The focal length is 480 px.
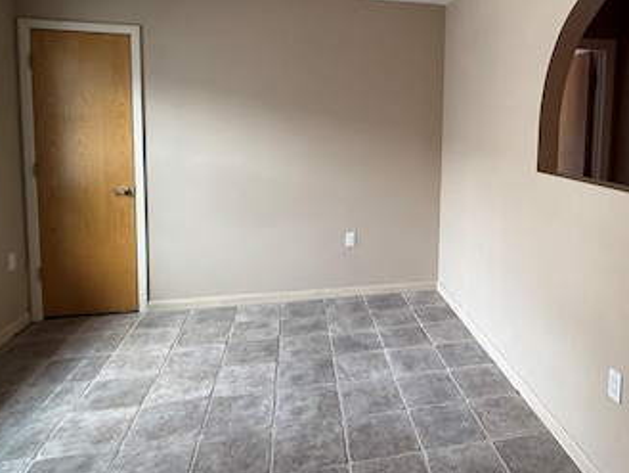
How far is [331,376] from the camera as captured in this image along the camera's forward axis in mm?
2861

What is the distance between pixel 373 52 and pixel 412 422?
2.57 meters

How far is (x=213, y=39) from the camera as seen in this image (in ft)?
11.5

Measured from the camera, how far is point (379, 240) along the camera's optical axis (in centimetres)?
393

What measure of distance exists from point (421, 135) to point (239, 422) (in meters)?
2.33

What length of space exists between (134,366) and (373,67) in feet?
8.15

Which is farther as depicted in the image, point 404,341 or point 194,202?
point 194,202

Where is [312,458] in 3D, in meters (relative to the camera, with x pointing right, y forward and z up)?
(0.04, 2.24, -0.91)

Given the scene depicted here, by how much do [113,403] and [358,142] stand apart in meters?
2.19

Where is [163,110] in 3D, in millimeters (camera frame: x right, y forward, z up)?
(-997, 3626, 916)

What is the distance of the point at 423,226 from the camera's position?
154 inches

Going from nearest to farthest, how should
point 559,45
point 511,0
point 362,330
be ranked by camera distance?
point 559,45 < point 511,0 < point 362,330

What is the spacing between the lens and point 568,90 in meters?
3.72

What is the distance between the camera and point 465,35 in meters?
3.04

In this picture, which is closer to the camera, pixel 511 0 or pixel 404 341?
pixel 511 0

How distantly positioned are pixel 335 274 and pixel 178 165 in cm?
142

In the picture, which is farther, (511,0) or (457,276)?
(457,276)

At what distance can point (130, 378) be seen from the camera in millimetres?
3068

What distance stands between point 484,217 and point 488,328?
27.3 inches

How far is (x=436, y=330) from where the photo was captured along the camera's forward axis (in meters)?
3.31

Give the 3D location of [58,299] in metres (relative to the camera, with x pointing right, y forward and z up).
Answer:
(-1.67, 3.96, -0.38)

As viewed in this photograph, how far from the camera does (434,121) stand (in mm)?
3674

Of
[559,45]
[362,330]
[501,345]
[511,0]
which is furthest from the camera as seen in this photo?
[362,330]
